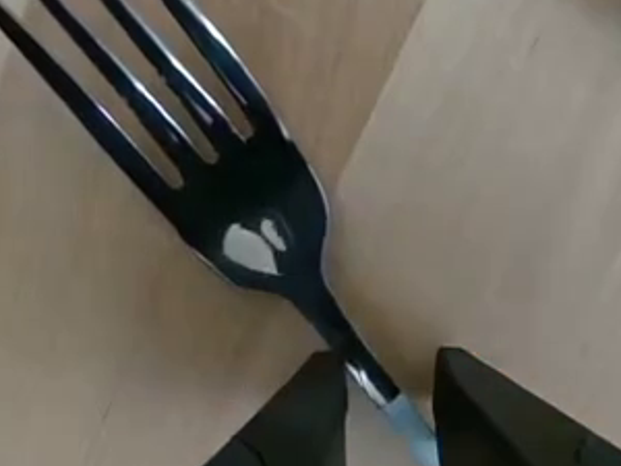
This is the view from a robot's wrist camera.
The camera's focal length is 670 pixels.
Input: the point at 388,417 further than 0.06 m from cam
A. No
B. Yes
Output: B.
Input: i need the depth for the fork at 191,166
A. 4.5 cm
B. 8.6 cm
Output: B.
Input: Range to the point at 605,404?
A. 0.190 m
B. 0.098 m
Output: B.
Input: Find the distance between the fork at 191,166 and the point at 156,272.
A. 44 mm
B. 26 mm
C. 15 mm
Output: C.
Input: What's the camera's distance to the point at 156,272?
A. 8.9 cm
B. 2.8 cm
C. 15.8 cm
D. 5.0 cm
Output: A.
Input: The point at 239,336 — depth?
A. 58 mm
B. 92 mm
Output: B.
